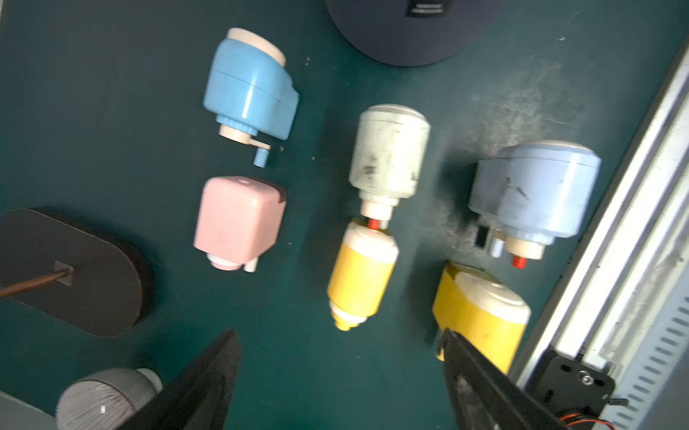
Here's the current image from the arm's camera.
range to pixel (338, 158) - 11 inches.
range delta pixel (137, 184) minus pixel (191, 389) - 9 inches.
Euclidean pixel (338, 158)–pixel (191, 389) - 9 inches.
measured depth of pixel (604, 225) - 10 inches.
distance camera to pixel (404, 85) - 10 inches.
